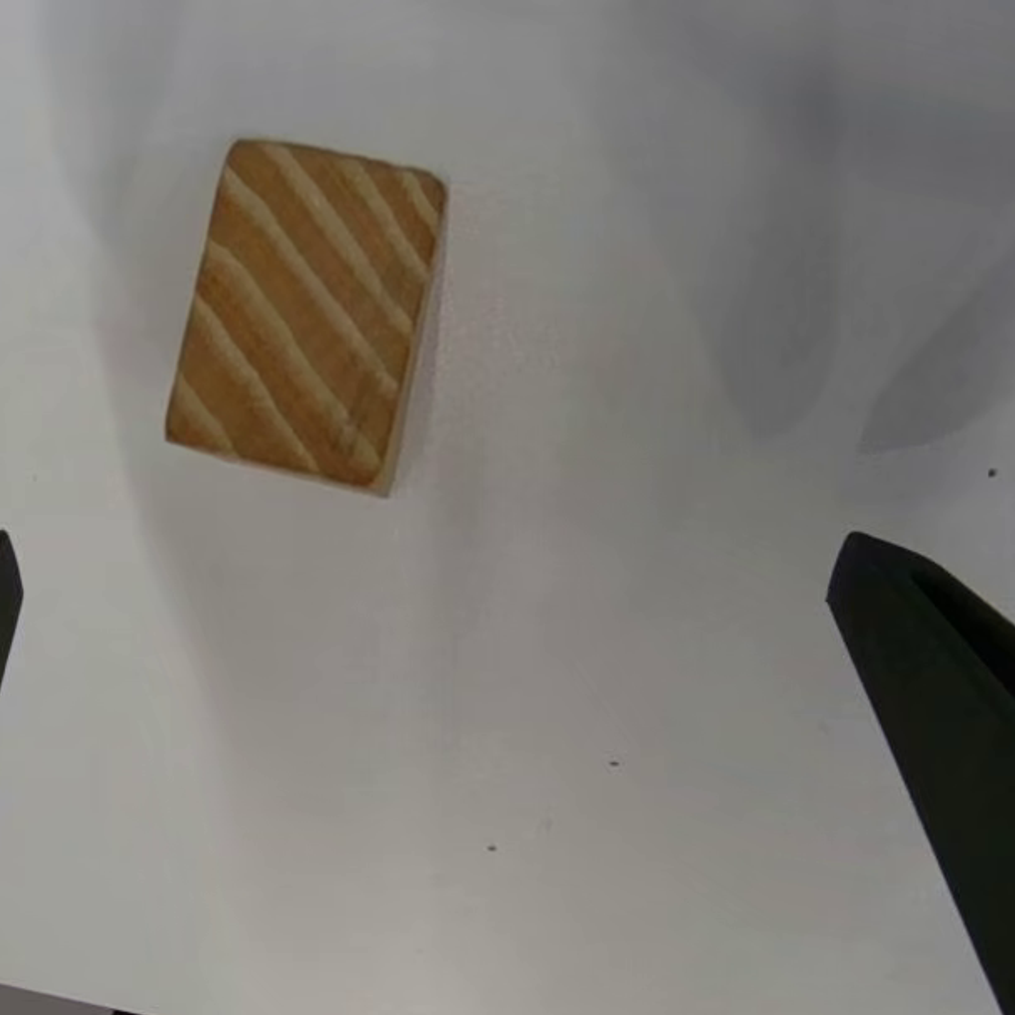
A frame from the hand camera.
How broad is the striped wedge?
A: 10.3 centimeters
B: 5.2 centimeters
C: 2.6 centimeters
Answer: C
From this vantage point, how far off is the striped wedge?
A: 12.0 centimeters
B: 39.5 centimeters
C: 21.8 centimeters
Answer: A
